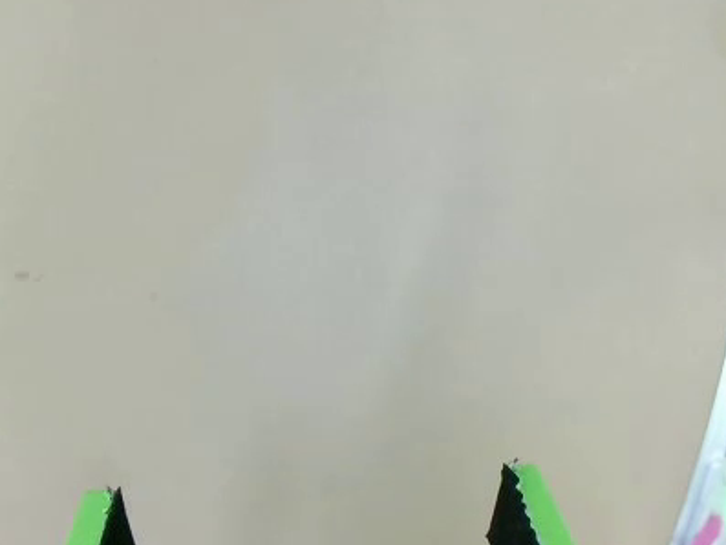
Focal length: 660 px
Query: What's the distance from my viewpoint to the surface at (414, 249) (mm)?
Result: It's about 377 mm away.
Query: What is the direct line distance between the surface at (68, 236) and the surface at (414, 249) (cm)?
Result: Estimated: 21.3 cm.
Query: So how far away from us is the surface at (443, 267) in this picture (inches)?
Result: Depth: 14.8 in.
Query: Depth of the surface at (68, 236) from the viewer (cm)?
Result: Its depth is about 38.7 cm.
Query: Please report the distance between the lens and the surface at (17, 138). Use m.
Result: It's roughly 0.396 m from the lens.
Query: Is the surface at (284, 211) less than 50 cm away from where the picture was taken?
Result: Yep
